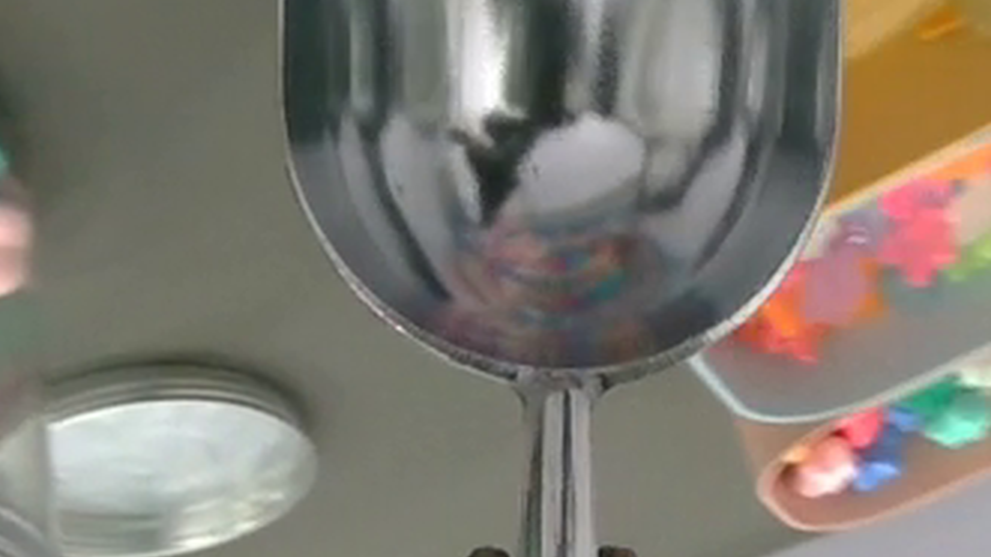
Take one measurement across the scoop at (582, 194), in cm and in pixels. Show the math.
Actual size ≈ 5.2 cm
Endpoints: (297, 194), (824, 194)
Size in the image = 824 - 297 = 527 px
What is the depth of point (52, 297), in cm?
25.8
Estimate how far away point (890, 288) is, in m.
0.316
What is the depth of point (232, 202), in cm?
24.7
